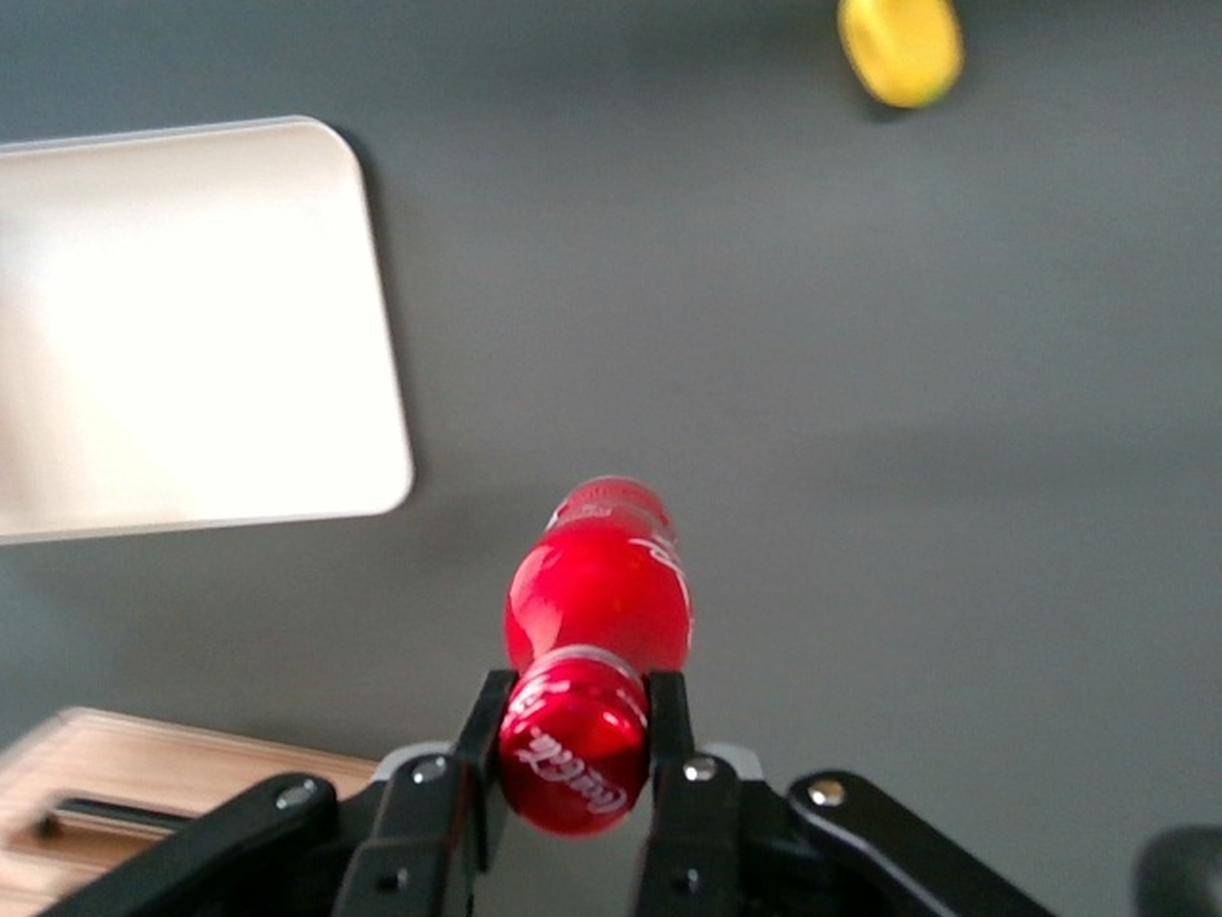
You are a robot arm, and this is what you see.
estimated width of the red cap seen at 575,726:
24 millimeters.
depth reading for the red cap seen at 575,726:
120 millimeters.
